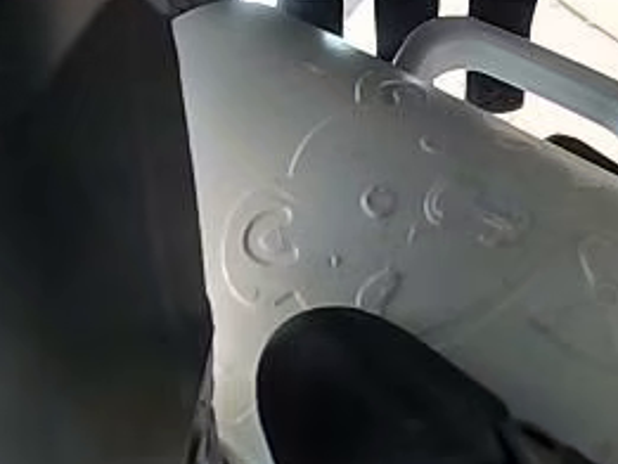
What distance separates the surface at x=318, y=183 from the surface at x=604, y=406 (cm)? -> 4.2 cm
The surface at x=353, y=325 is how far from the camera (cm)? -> 8.2 cm
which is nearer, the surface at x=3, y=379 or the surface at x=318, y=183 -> the surface at x=3, y=379
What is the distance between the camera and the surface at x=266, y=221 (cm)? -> 9.2 cm
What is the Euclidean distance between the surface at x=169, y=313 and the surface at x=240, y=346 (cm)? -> 2.1 cm
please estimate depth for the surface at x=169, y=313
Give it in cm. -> 6.8 cm
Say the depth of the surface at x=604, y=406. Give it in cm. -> 7.9 cm
